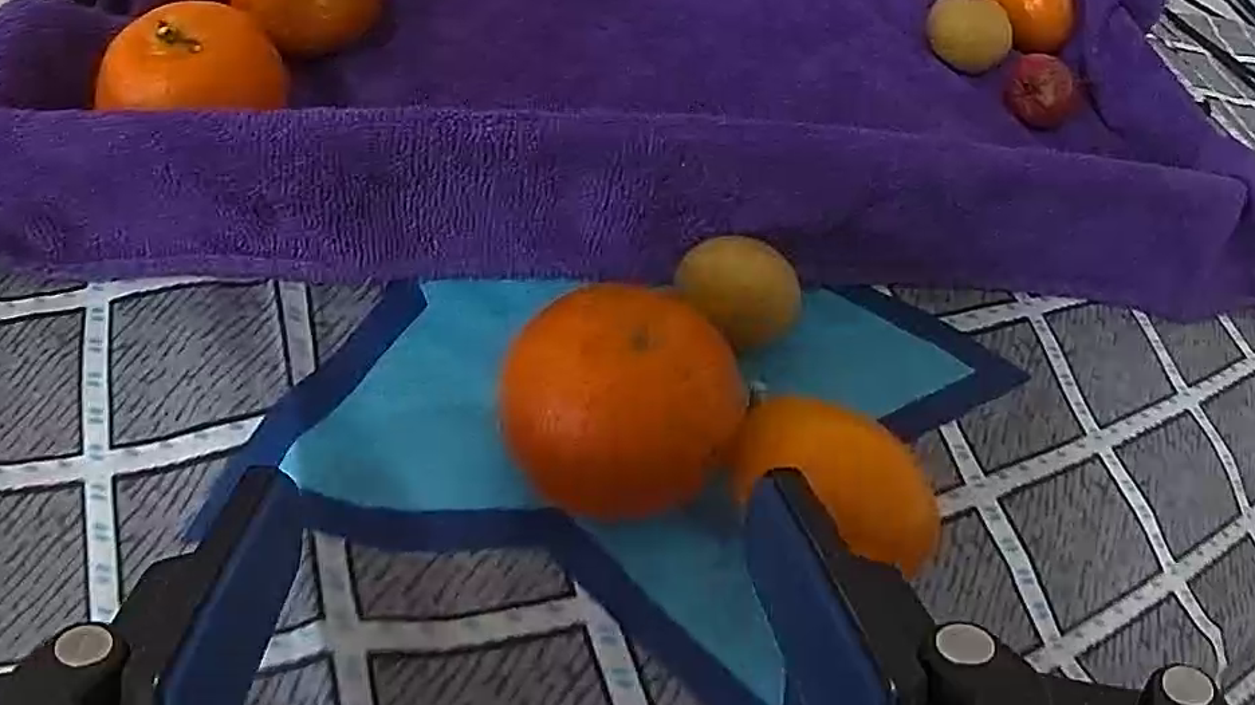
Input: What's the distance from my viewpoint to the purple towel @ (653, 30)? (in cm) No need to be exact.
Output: 22 centimeters from the camera.
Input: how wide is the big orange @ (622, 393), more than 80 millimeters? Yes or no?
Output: No
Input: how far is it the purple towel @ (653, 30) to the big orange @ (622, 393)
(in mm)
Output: Straight line: 130 millimeters.
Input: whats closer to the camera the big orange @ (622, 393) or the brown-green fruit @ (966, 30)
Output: Looks like the big orange.
